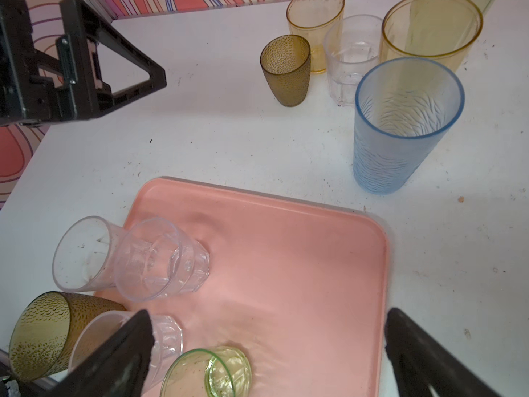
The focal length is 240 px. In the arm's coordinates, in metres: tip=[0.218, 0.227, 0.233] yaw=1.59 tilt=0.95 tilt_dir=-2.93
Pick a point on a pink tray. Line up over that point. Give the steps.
Pink tray: at (289, 299)
Where the gripper would land: (311, 314)
Gap right in the image ≈ -0.025 m
Gap up in the image ≈ 0.014 m
Image right, in the arm's axes = (cos(yaw), sin(yaw)) = (cos(1.59), sin(1.59)) = (-0.019, 1.000)
Image up, in the arm's axes = (-sin(yaw), cos(yaw)) = (-1.000, -0.019)
Move = gap right × image right + gap up × image up = -0.025 × (-0.019, 1.000) + 0.014 × (-1.000, -0.019) = (-0.014, -0.025) m
Target = tip + move = (0.218, 0.227) + (-0.014, -0.025) = (0.204, 0.202) m
Distance to move = √((-0.014)² + (-0.025)²) = 0.029 m
Lined up already (within 0.02 m)? 0.029 ≥ 0.02, so no
